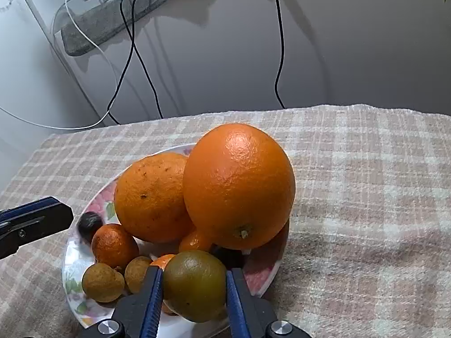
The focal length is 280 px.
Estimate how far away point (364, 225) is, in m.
0.170
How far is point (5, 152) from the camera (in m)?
0.467
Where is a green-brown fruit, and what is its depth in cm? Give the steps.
Position in the image: (136, 269)
Opposite edges: (129, 289), (142, 255)
Size in pixels = √((142 - 129)² + (289 - 255)²) = 36 px
Real size ≈ 2.6 cm
Distance = focal length × real size / size in pixels = 280 × 2.6 / 36 = 20.2 cm
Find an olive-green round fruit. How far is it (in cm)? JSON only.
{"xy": [193, 279], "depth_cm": 12.4}
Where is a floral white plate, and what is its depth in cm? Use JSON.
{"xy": [175, 333], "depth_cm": 14.5}
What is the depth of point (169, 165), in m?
0.189
